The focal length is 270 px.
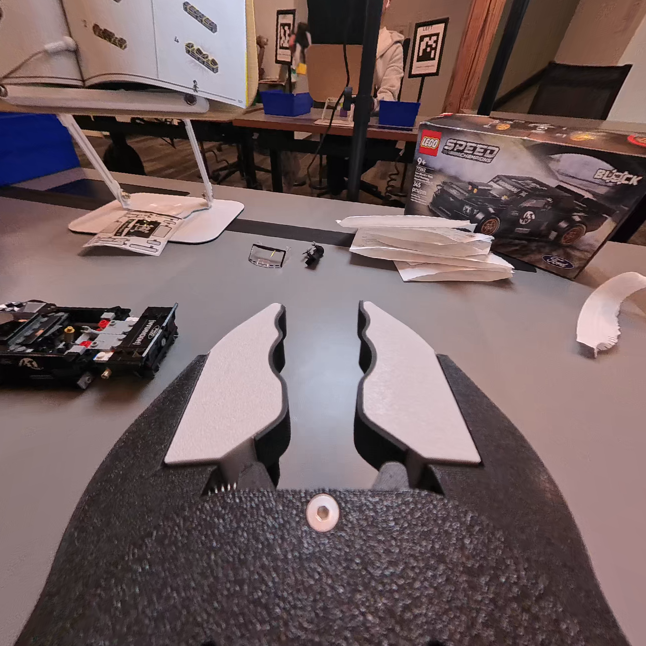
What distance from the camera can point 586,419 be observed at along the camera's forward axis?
0.207 m

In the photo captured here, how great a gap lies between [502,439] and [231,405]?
7.0cm

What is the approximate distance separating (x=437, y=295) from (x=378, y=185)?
3024mm

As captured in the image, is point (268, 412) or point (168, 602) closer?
point (168, 602)

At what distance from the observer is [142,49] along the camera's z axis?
27.1cm

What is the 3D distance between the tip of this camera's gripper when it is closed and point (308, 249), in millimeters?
262

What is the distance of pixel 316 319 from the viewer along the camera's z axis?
279 mm

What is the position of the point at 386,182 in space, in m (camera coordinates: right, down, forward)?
(0.699, -1.557, 3.004)

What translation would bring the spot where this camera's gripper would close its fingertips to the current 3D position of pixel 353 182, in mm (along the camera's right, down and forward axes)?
(60, -273, 398)

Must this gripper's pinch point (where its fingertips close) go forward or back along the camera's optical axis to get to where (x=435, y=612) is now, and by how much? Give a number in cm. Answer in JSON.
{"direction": "back", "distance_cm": 10.5}

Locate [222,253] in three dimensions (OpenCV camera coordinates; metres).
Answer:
(-0.137, -0.095, 0.370)

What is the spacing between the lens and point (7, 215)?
428mm

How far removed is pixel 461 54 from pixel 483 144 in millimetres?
2286

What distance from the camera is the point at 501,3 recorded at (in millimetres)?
1648

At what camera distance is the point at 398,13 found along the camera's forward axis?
3.649 meters

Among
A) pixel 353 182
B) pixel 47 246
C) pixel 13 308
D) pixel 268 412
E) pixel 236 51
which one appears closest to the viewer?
pixel 268 412

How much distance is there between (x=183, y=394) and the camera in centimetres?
7.9

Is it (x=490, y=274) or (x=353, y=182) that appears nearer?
(x=490, y=274)

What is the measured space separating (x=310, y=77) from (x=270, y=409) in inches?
71.30

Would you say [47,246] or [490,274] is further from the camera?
[47,246]

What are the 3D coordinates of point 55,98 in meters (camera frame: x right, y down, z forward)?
(-0.290, -0.244, 0.294)

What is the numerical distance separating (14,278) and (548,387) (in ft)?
1.821

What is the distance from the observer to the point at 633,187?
27.3 cm

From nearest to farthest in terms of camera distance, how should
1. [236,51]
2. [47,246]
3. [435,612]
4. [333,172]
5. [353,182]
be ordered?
1. [435,612]
2. [236,51]
3. [47,246]
4. [353,182]
5. [333,172]

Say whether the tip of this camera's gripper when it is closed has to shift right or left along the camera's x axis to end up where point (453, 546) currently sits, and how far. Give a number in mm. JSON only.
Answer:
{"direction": "right", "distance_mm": 22}

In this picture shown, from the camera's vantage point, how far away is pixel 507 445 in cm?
6.5

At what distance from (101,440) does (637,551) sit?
32.6 centimetres
